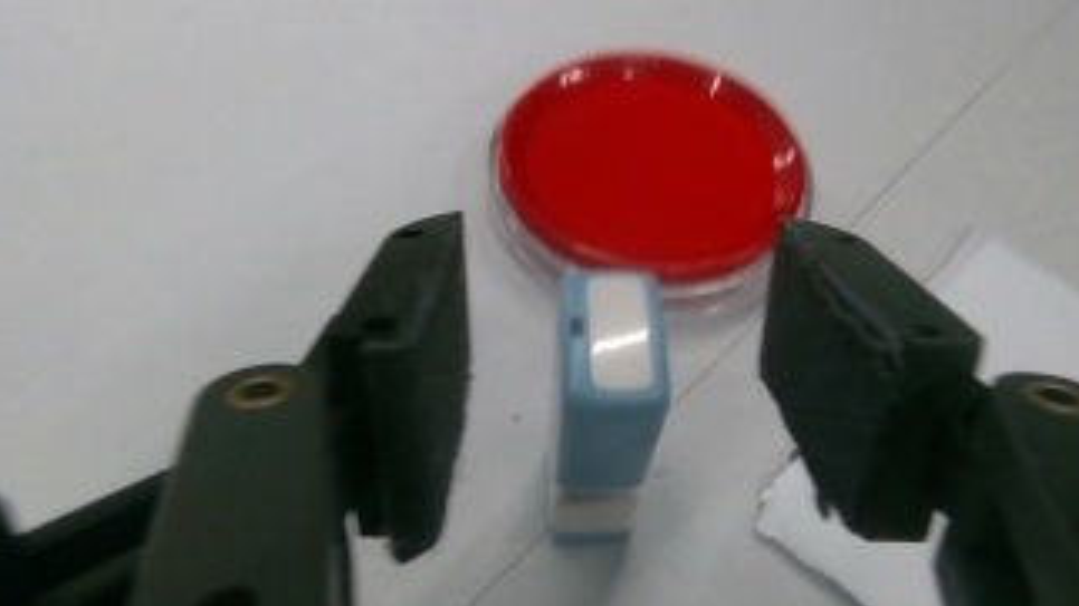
Judging by the image, how wide do you think the small blue-and-white upright stamp is? Report lengths in cm. Number only.
1.4
How far is the small blue-and-white upright stamp from me, looking through this camera? Report lengths in cm. Number only.
9.5
